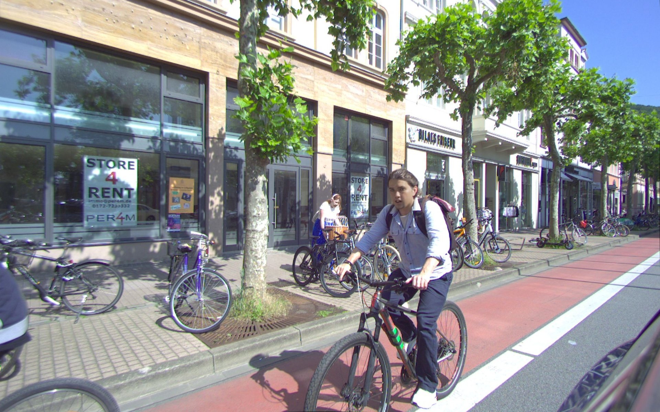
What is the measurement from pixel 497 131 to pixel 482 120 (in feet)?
3.28

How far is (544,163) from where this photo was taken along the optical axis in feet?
82.4

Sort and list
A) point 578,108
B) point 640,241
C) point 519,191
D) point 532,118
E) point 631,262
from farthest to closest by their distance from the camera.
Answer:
point 519,191 > point 640,241 > point 532,118 > point 578,108 > point 631,262

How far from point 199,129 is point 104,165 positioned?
7.57 ft

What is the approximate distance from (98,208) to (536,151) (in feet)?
84.0

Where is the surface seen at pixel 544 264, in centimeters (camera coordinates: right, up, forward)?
(572, -157, 893)

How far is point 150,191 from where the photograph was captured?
43.4 feet

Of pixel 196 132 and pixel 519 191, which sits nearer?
pixel 196 132

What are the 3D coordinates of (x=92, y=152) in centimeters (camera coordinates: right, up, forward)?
(-496, 102, 727)

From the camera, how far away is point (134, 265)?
290 inches

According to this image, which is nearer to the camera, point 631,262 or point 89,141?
point 89,141

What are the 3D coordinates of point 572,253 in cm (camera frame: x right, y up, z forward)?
(771, -156, 1064)

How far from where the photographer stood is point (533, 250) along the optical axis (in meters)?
11.1

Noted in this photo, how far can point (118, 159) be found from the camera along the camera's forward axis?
25.0 ft

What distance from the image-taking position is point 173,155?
832cm

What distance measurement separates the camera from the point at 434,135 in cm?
1548

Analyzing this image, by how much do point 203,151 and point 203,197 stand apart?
1.12 meters

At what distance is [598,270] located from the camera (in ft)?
26.9

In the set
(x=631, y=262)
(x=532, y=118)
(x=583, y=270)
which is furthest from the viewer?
(x=532, y=118)

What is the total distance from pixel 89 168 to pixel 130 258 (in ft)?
6.70

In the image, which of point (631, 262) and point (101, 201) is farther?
point (631, 262)

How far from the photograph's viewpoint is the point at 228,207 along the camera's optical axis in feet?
58.6

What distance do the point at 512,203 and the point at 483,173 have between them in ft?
14.9
